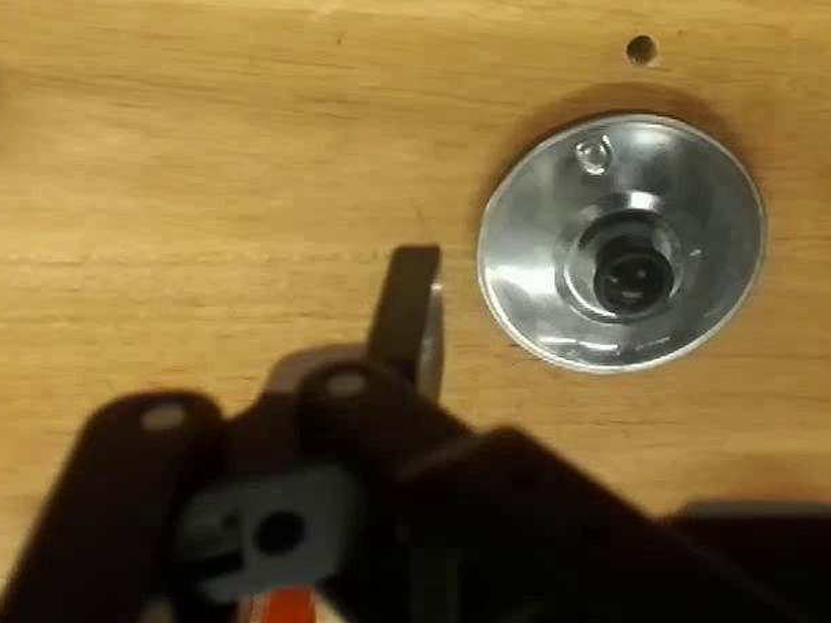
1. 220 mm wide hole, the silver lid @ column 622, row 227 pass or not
yep
